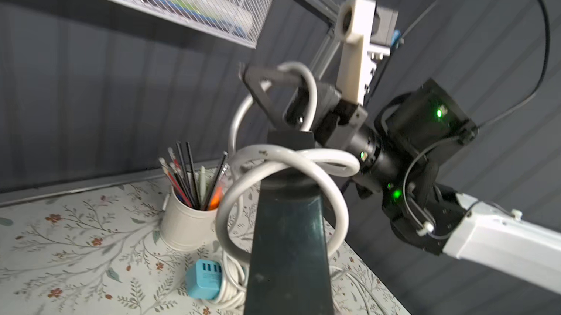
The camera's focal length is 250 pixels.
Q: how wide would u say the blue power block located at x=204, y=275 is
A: 57 mm
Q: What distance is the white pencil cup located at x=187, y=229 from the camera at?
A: 448 mm
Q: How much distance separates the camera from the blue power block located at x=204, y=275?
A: 404 mm
